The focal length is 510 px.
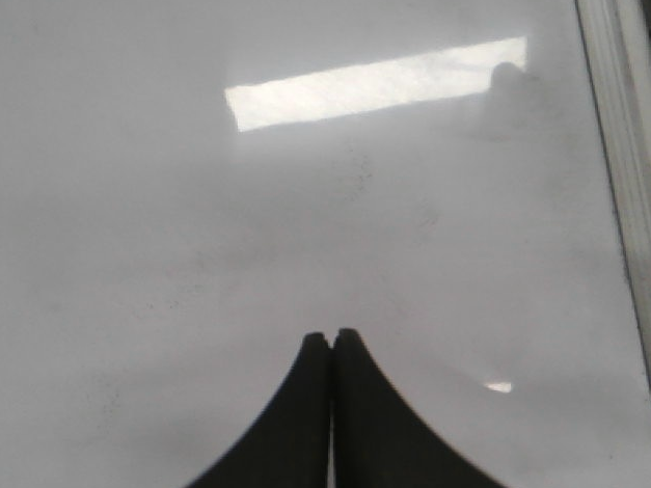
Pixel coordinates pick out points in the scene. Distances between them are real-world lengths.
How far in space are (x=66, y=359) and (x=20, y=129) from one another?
8.6cm

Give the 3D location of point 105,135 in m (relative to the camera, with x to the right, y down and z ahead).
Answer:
(-0.080, -0.039, 0.186)

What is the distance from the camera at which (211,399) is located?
17.3 centimetres

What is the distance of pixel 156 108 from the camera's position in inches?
7.29

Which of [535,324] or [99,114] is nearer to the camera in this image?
[535,324]

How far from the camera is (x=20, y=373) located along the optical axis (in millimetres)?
180

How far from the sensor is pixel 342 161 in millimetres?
176

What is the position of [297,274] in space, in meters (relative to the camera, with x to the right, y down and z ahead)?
(-0.010, 0.010, 0.174)

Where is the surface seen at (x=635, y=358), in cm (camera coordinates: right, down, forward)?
(9.7, 3.6, 16.0)

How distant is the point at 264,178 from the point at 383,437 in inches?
4.74

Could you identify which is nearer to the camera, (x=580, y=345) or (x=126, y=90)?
(x=580, y=345)

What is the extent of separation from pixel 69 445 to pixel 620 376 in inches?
7.13

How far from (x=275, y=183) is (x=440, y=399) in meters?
0.091

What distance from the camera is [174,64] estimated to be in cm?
18.6

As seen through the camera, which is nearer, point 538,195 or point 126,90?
point 538,195

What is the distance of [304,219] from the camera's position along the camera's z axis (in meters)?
0.175

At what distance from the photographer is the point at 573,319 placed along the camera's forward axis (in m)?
0.163

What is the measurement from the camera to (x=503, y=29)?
0.573ft

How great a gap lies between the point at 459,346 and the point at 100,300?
0.405ft

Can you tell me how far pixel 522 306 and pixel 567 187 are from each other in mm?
42

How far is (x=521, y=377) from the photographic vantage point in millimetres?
163
